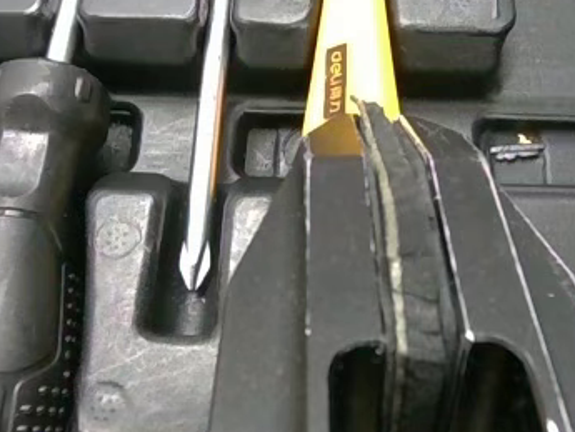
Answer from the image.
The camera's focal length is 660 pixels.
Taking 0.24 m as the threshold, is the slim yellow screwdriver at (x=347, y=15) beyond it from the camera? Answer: no
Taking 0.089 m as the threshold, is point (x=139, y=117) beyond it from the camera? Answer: yes
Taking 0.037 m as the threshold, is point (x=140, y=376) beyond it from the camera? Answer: yes
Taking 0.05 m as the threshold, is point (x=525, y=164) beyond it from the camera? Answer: yes
